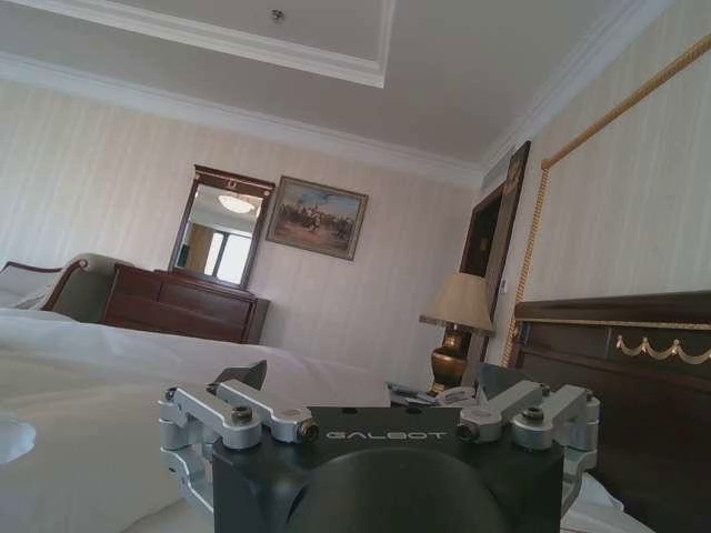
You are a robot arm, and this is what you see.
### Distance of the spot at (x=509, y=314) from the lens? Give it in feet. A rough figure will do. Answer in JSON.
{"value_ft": 7}

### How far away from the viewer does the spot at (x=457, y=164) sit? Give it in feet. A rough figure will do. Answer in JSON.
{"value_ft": 12}

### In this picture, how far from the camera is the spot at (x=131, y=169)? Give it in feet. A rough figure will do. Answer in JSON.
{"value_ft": 13}

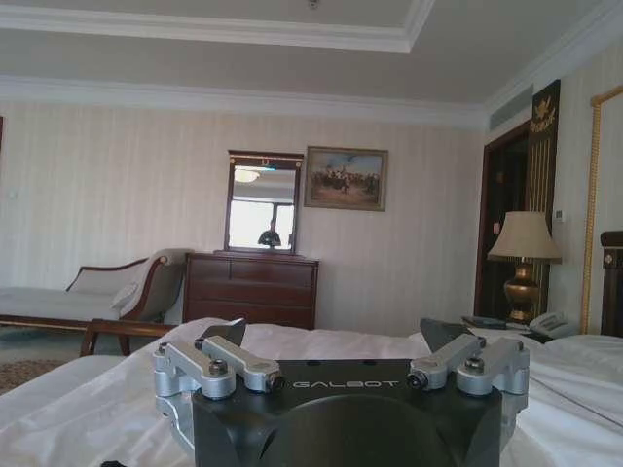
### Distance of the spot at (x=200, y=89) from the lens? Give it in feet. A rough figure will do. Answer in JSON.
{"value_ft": 12}

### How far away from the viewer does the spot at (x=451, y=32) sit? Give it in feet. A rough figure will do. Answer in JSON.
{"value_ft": 8}

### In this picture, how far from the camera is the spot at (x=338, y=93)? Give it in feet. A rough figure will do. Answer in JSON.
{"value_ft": 12}

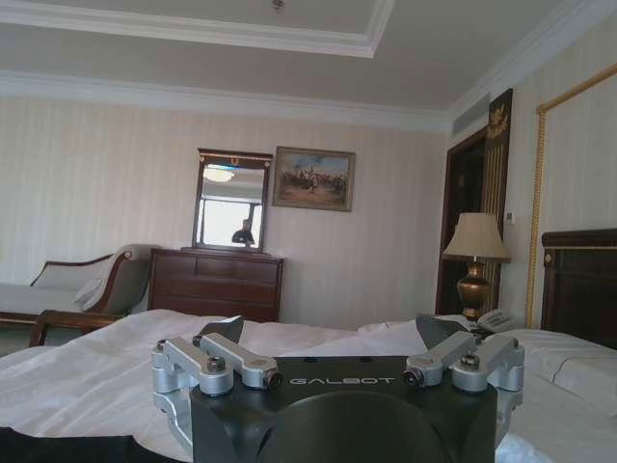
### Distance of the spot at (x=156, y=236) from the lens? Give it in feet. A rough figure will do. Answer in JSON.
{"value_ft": 12}

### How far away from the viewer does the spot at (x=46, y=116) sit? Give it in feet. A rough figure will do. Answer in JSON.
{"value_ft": 12}

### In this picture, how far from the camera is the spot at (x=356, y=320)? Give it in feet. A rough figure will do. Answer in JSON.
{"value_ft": 12}

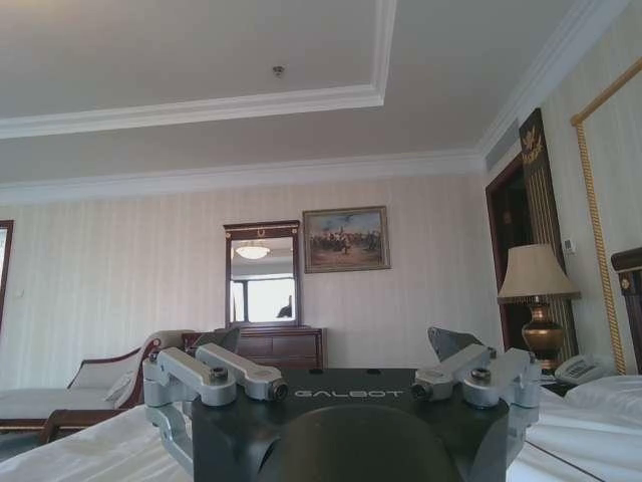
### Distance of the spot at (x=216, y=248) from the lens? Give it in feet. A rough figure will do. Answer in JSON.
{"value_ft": 12}

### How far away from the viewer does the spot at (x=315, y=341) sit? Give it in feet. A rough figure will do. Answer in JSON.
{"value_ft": 10}

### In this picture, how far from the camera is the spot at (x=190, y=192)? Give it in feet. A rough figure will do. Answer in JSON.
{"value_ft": 13}

